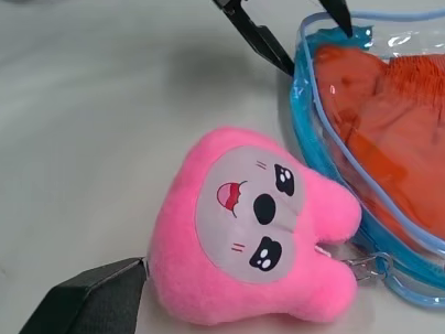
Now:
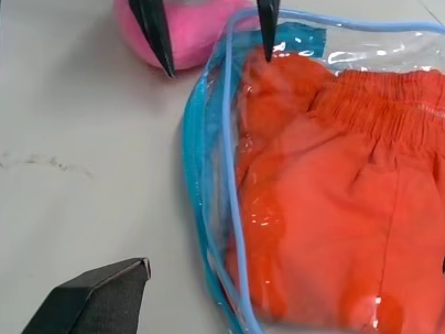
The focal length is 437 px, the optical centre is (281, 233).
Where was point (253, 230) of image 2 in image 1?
moved
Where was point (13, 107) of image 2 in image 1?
out of view
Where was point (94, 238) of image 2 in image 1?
out of view
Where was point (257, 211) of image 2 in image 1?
moved
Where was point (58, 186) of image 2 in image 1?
out of view
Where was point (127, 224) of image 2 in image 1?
hidden
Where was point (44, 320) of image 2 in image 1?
on the gripper
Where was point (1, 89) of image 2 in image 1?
out of view
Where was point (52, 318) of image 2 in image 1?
on the gripper
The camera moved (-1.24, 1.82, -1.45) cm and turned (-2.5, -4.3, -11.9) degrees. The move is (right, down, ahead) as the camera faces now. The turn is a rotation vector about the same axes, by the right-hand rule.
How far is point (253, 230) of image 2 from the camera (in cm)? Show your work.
Match in image 1: it moved, so can't triangulate
Depth ≈ 20.2 cm
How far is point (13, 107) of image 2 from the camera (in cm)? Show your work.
Match in image 1: out of view, so can't triangulate
Depth ≈ 25.1 cm
